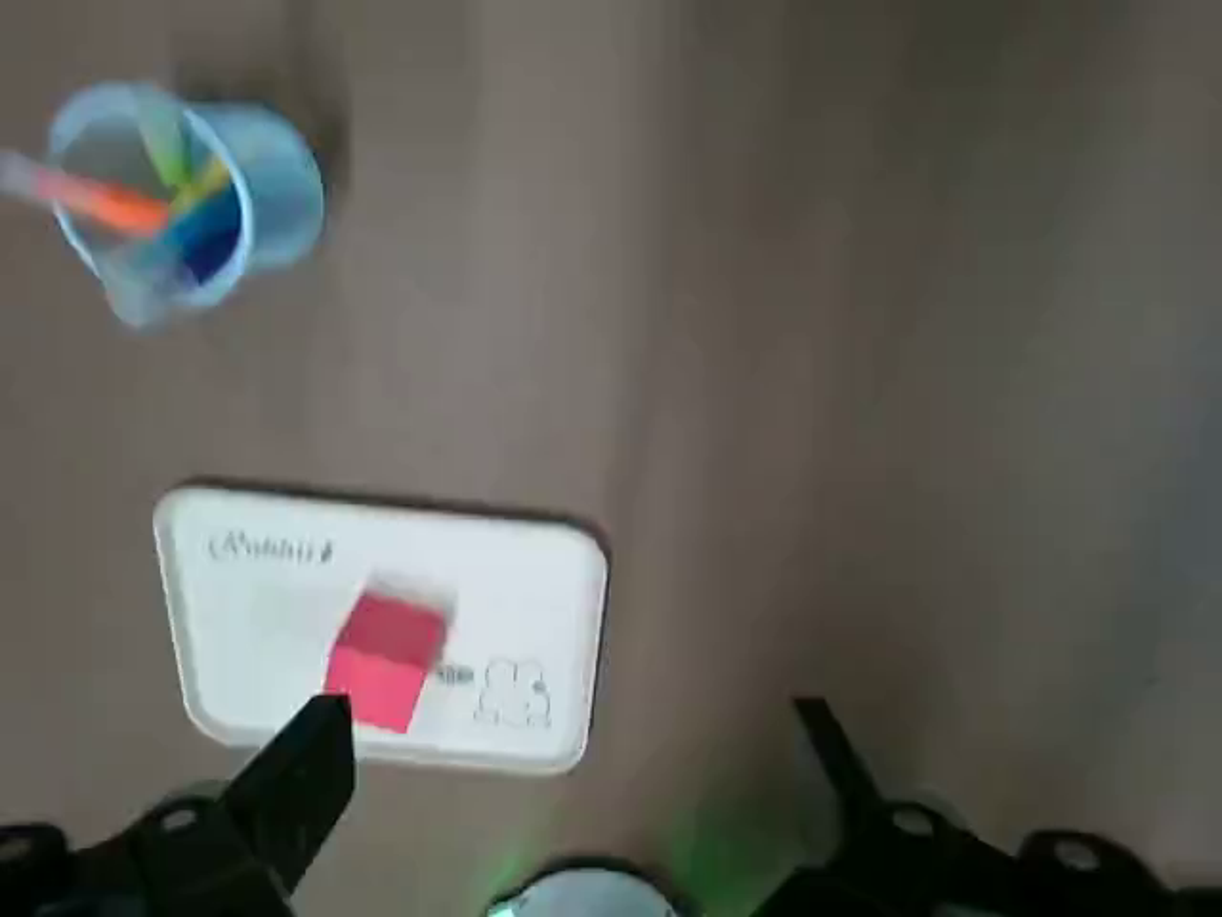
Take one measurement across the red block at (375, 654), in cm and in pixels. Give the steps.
Actual span ≈ 6.1 cm
Endpoints: (338, 638), (426, 677)
Span in pixels = √((426 - 338)² + (677 - 638)²) = 96 px
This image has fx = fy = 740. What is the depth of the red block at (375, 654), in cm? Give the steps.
Distance = focal length · actual span / span in pixels = 740 · 6.1 / 96 = 47.0 cm
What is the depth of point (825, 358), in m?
0.450
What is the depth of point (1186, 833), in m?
0.611
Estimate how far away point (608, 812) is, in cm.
61.0
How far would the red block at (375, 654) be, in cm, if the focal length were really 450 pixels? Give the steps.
Distance = focal length · actual span / span in pixels = 450 · 6.1 / 96 = 28.6 cm
